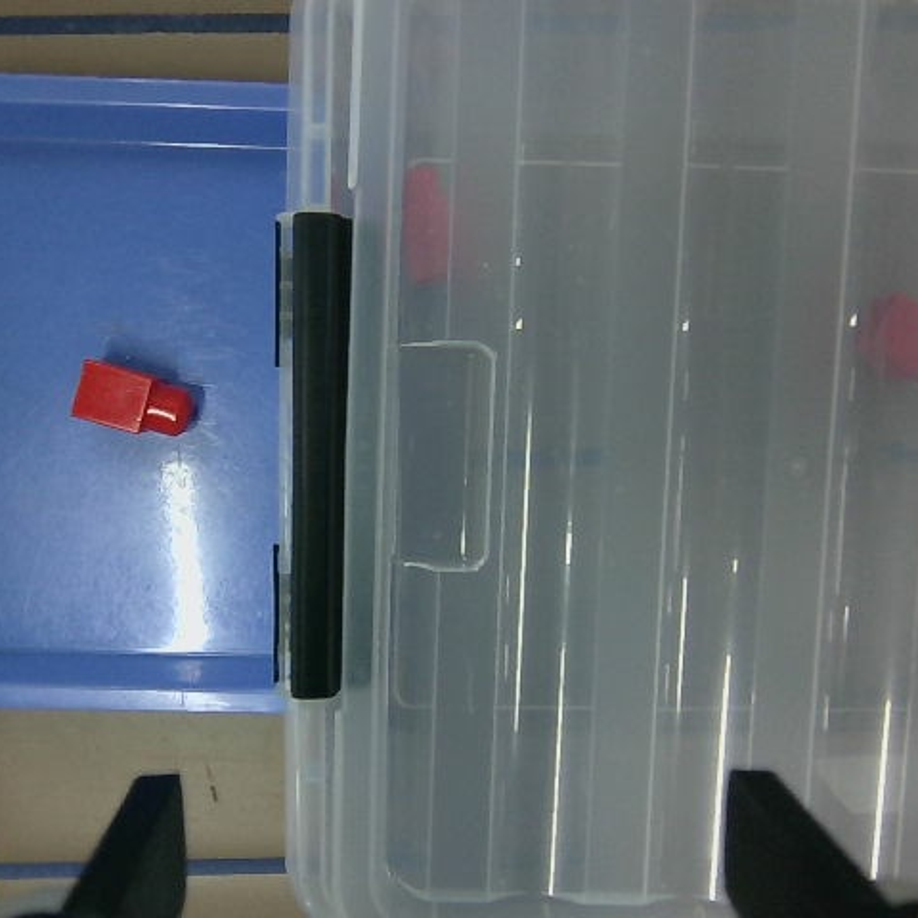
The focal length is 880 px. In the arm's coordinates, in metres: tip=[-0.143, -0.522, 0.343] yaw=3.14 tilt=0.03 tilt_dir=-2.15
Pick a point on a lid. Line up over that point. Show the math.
Lid: at (44, 224)
Going straight down, the gripper lands at: (405, 513)
Gap right in the picture ≈ -0.197 m
Gap up in the picture ≈ 0.163 m
Picture right, in the arm's axes = (cos(yaw), sin(yaw)) = (cos(3.14), sin(3.14)) = (-1.000, 0.002)
Picture up, in the arm's axes = (-sin(yaw), cos(yaw)) = (-0.002, -1.000)
Move = gap right × picture right + gap up × picture up = -0.197 × (-1.000, 0.002) + 0.163 × (-0.002, -1.000) = (0.197, -0.163) m
Goal = tip + move = (-0.143, -0.522) + (0.197, -0.163) = (0.054, -0.685) m
Distance to move = √(0.197² + (-0.163)²) = 0.256 m
Lined up already (within 0.02 m)? 0.256 ≥ 0.02, so no
